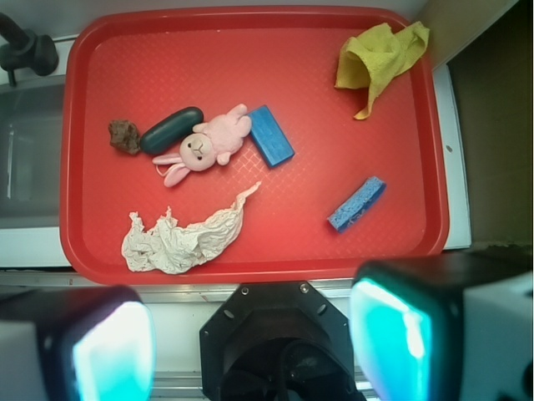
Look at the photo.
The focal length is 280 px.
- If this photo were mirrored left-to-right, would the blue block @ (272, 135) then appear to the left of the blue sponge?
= no
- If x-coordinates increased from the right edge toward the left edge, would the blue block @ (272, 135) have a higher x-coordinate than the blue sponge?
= yes
